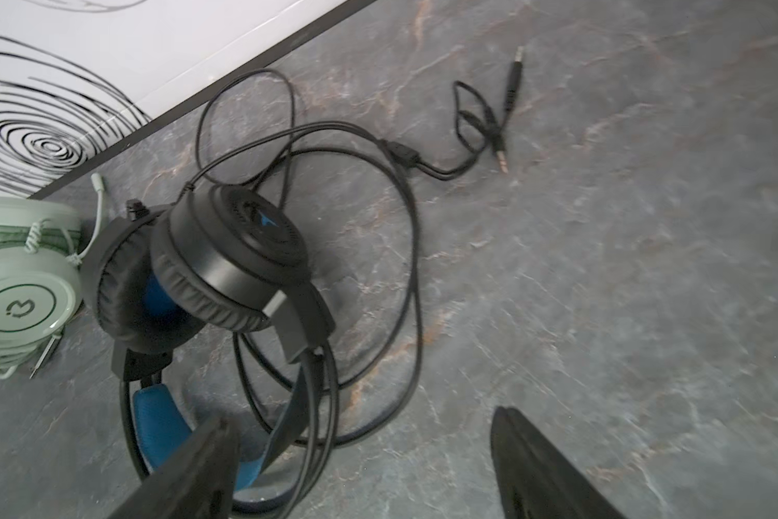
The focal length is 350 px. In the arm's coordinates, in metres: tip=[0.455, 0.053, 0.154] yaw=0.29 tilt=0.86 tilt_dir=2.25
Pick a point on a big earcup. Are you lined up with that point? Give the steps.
Big earcup: at (199, 299)
Spot straight below the gripper: (450, 382)
Gap right in the picture ~ -0.121 m
Gap up in the picture ~ 0.045 m
Picture right, in the arm's axes = (cos(yaw), sin(yaw)) = (cos(0.29), sin(0.29)) = (0.958, 0.286)
Picture up, in the arm's axes = (-sin(yaw), cos(yaw)) = (-0.286, 0.958)
Move = gap right * picture right + gap up * picture up = -0.121 * (0.958, 0.286) + 0.045 * (-0.286, 0.958) = (-0.129, 0.009) m
Goal = tip + move = (0.455, 0.053) + (-0.129, 0.009) = (0.326, 0.062) m
Distance to move = sqrt((-0.129)**2 + 0.009**2) = 0.129 m
Lined up (within 0.02 m)? 0.129 >= 0.02, so no
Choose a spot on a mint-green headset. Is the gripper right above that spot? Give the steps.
Mint-green headset: at (9, 282)
Spot straight below the gripper: (450, 382)
Gap right in the picture ~ -0.376 m
Gap up in the picture ~ 0.073 m
Picture right, in the arm's axes = (cos(yaw), sin(yaw)) = (cos(0.29), sin(0.29)) = (0.958, 0.286)
Picture up, in the arm's axes = (-sin(yaw), cos(yaw)) = (-0.286, 0.958)
Move = gap right * picture right + gap up * picture up = -0.376 * (0.958, 0.286) + 0.073 * (-0.286, 0.958) = (-0.381, -0.038) m
Goal = tip + move = (0.455, 0.053) + (-0.381, -0.038) = (0.074, 0.015) m
Distance to move = sqrt((-0.381)**2 + (-0.038)**2) = 0.383 m
Lined up (within 0.02 m)? 0.383 >= 0.02, so no
